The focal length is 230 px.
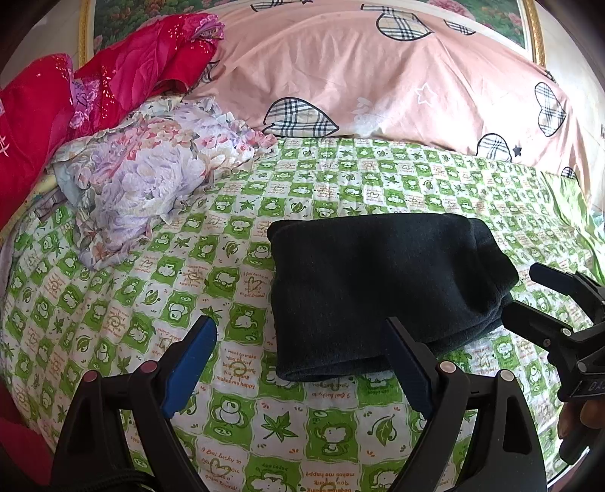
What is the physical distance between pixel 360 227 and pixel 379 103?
0.41m

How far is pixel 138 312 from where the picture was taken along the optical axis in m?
0.22

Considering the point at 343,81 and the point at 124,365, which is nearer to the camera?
the point at 124,365

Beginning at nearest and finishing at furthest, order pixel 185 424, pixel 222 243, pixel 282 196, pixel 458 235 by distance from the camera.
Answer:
1. pixel 185 424
2. pixel 458 235
3. pixel 222 243
4. pixel 282 196

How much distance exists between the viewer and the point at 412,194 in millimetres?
388

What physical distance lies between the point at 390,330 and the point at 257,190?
0.34 m

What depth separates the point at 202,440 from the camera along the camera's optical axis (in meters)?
0.13

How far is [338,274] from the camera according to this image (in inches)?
7.69

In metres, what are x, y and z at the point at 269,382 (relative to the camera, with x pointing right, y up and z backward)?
(-0.024, -0.111, -0.178)

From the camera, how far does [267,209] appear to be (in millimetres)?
357

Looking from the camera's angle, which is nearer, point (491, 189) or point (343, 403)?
point (343, 403)

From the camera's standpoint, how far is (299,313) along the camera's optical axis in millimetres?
174

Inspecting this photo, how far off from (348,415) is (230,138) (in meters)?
0.53

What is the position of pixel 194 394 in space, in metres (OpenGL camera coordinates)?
(-0.090, -0.124, -0.164)

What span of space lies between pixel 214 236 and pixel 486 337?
0.38 metres

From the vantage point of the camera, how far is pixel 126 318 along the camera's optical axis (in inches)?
8.45

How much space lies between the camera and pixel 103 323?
20.1cm

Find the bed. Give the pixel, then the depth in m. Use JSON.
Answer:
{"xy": [125, 303], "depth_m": 0.228}
